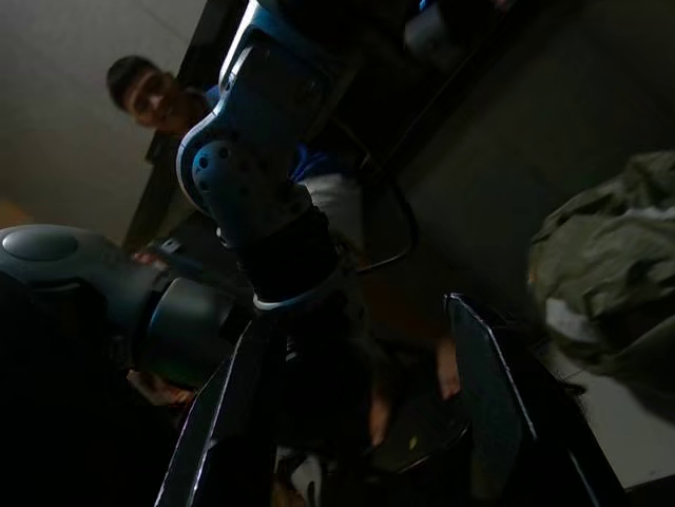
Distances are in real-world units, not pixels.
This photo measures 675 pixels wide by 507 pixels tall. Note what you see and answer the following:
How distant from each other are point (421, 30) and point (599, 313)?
2.418 ft

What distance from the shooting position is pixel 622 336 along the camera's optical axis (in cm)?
79.5

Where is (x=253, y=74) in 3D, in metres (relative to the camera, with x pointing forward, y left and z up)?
(0.226, 0.044, 0.090)

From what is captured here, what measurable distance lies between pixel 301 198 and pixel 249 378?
0.19 m

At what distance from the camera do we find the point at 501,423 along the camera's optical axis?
0.245 feet

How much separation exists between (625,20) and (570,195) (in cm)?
39.9

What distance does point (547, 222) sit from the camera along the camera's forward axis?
1030 mm

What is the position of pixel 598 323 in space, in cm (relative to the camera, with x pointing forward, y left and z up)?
(79.5, -49.1, -15.1)

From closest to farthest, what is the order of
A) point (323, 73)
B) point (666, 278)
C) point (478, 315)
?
point (478, 315)
point (323, 73)
point (666, 278)

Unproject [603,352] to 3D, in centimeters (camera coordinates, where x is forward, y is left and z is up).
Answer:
(83.5, -52.6, -21.5)

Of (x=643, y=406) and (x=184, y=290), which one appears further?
(x=643, y=406)

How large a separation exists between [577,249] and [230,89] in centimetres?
84.1

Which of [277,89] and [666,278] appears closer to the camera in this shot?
[277,89]

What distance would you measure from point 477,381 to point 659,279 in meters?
0.83

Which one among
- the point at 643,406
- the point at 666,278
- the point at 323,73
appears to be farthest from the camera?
the point at 643,406

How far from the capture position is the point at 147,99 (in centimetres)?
115.6

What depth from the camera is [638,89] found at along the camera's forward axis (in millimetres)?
956

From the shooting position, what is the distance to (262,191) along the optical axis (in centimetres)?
24.1

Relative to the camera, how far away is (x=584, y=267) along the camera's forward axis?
2.746 feet

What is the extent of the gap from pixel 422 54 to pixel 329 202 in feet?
1.40

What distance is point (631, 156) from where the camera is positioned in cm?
95.0

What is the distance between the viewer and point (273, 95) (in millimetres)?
232
